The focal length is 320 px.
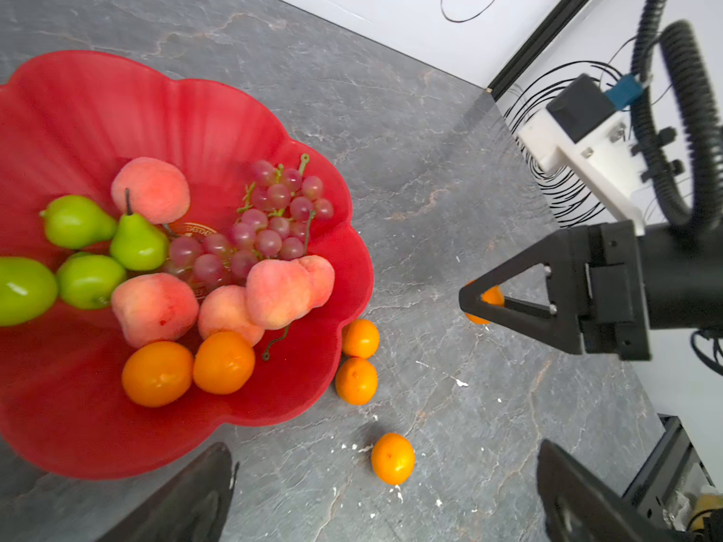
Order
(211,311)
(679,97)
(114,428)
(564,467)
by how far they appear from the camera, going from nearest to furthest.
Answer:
(564,467)
(679,97)
(114,428)
(211,311)

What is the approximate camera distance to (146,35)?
12.48 inches

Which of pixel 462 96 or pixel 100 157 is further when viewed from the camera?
pixel 462 96

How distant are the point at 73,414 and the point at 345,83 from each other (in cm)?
43.2

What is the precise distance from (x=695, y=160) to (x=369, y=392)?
0.218 m

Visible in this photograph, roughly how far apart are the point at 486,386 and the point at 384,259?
0.563 feet

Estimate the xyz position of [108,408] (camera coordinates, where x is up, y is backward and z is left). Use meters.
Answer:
(-0.065, -0.168, 0.126)

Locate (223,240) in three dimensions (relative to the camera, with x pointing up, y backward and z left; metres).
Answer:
(0.019, -0.226, 0.094)

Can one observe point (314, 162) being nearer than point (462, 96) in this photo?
Yes

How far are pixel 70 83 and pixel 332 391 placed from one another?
0.848ft

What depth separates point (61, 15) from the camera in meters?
0.285

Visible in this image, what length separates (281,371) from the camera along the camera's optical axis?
21.7 centimetres

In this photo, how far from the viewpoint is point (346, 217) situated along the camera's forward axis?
271mm

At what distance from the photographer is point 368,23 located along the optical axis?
0.544m

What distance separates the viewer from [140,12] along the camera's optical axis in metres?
0.324

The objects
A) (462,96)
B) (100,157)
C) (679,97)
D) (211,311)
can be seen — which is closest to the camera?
(679,97)

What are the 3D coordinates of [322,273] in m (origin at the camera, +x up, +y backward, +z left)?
(-0.002, -0.233, 0.028)

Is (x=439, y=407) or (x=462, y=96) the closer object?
(x=439, y=407)

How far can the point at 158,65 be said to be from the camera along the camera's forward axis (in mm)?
308

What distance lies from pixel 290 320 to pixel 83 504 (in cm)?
13.2

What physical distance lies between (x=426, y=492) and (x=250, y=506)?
0.139m

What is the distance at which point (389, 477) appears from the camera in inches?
8.78

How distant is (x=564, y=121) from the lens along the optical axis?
0.589 ft
